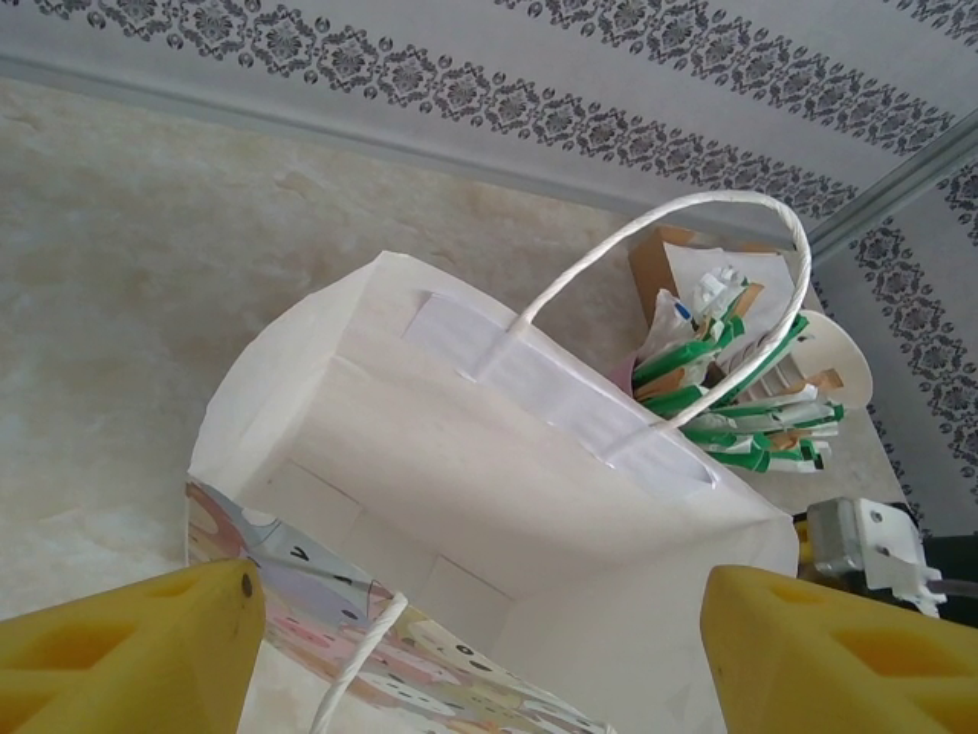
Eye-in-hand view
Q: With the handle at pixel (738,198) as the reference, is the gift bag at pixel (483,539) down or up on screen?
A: down
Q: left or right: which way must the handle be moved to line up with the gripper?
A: left
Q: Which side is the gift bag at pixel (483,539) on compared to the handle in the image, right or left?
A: left
